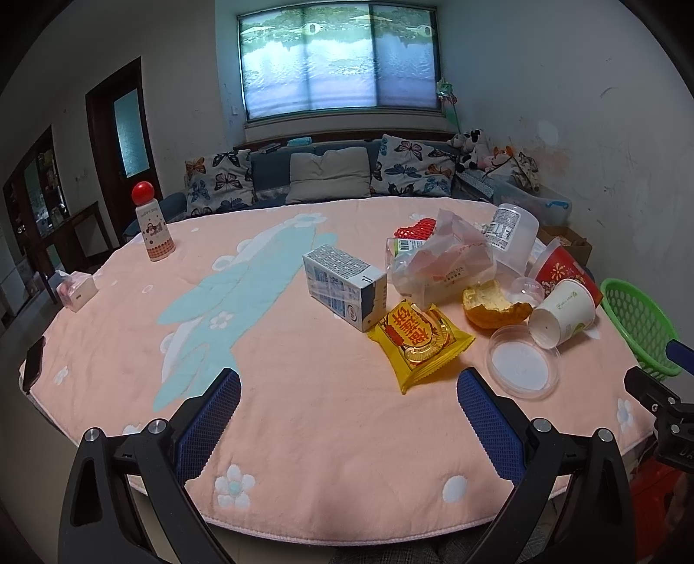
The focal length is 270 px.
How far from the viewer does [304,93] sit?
2114 millimetres

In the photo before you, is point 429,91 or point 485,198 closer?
point 485,198

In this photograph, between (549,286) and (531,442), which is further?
(549,286)

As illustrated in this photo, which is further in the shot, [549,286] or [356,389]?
[549,286]

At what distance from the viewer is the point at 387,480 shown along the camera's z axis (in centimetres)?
17.3

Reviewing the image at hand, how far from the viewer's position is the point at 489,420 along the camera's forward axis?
7.8 centimetres

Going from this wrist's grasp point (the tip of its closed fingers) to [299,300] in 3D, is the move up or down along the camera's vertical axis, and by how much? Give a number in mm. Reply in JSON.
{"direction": "up", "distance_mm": 27}

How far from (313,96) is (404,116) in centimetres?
94.2

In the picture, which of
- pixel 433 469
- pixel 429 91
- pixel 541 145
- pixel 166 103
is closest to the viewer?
pixel 433 469

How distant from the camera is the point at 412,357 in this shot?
0.241 m

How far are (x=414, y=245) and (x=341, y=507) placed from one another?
0.319 meters

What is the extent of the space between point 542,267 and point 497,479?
28.7 cm

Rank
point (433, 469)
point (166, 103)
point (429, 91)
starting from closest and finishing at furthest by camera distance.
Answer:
point (433, 469) → point (166, 103) → point (429, 91)

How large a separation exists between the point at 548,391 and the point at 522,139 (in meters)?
1.742

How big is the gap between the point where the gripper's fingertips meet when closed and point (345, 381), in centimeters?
13.5

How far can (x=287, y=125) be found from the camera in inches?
87.19

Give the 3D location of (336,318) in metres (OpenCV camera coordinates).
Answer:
(-0.011, 0.028, 0.332)

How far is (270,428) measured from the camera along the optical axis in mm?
216

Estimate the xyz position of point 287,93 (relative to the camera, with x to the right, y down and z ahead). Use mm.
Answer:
(-592, -2059, 2098)

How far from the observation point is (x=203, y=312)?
36.1 cm

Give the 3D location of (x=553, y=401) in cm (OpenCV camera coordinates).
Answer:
(21.5, 11.0, 19.8)

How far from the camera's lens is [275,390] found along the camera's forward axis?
251 mm

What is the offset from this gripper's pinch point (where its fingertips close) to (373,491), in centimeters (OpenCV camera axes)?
(2.2, 11.8, 3.6)

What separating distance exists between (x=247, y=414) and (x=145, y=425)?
5.13 inches

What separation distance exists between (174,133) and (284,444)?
255.8 centimetres

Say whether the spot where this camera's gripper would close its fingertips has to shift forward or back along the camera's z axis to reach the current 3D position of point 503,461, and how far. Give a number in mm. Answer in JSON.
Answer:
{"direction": "back", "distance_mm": 68}

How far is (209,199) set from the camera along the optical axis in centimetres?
175.0
